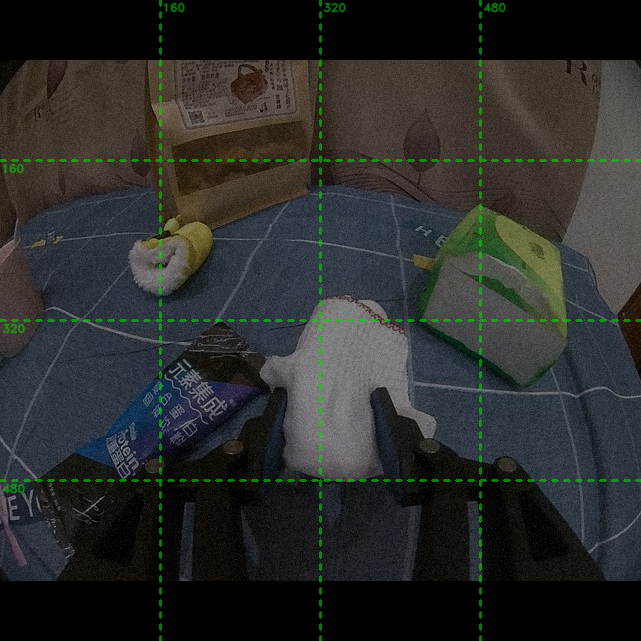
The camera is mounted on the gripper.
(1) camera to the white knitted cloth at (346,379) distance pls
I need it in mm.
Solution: Close to 107 millimeters.
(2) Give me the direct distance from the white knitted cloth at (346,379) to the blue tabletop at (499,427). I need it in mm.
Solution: I'd say 102 millimeters.
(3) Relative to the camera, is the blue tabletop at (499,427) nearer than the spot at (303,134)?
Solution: yes
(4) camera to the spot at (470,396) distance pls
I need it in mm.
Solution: I'd estimate 136 millimeters.
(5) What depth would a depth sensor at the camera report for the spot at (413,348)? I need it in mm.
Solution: 159 millimeters, roughly.
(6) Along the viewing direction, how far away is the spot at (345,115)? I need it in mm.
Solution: The spot at (345,115) sits about 268 millimeters away.
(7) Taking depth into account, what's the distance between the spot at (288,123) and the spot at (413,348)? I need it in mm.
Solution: Roughly 260 millimeters in a straight line.
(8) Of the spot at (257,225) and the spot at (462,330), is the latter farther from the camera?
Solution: no
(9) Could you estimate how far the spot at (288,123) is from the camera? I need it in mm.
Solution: The camera is 234 millimeters from the spot at (288,123).
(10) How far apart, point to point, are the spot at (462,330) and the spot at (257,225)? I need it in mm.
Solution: Somewhere around 206 millimeters.
